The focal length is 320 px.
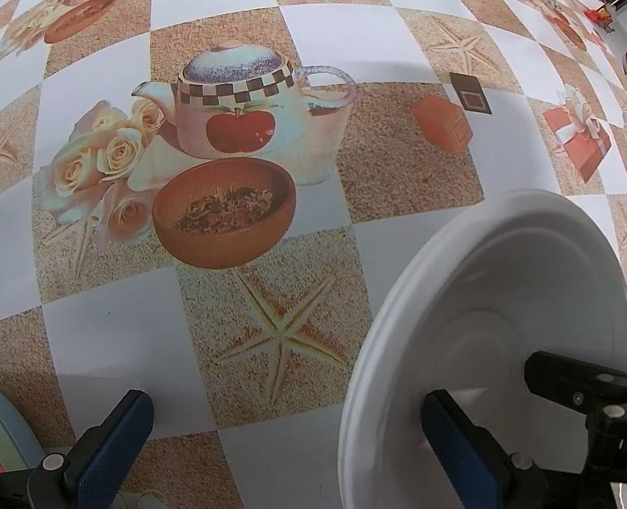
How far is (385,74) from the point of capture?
0.131m

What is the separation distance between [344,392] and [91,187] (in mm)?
131

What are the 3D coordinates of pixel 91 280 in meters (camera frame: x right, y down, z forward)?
(-0.086, 0.007, 0.102)

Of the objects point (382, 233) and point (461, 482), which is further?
point (382, 233)

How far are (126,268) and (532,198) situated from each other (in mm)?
141

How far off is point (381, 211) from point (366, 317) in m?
0.041

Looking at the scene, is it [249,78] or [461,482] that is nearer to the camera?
[461,482]

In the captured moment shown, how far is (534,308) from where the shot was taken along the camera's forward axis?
11.4cm

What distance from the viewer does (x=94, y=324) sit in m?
0.100

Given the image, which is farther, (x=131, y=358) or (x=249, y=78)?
(x=249, y=78)

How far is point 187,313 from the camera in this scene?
0.106m

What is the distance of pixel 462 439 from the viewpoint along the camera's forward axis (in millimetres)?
71

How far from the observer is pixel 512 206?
0.078 meters

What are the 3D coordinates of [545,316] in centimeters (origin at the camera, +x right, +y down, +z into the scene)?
(10.5, 2.3, 11.2)

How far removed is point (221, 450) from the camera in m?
0.100

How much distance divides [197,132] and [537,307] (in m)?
0.160

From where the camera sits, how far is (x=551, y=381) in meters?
0.095

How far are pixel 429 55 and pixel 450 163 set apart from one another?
68 millimetres

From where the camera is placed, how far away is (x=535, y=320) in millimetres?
115

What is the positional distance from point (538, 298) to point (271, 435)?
0.411ft

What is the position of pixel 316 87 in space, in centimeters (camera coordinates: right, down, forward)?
(0.2, -7.3, 12.5)
